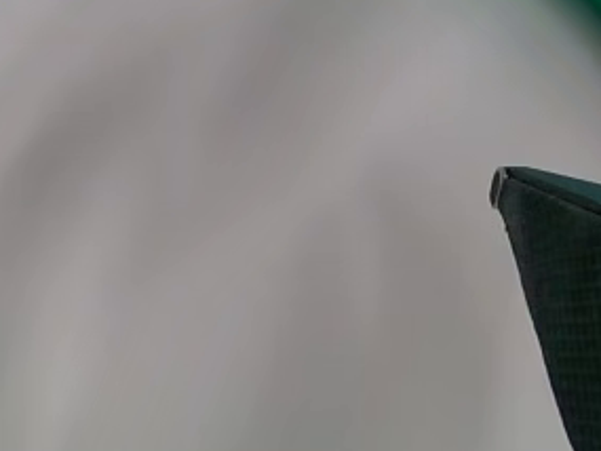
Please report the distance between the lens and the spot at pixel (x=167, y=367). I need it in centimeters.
16.0 cm.
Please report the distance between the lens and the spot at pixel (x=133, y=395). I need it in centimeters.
15.6 cm.
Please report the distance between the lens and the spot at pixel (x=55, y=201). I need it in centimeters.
17.8 cm.
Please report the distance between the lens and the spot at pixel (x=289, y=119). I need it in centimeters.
20.5 cm.
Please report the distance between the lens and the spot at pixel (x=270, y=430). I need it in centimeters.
15.7 cm.
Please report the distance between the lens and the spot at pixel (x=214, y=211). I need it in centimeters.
18.4 cm.
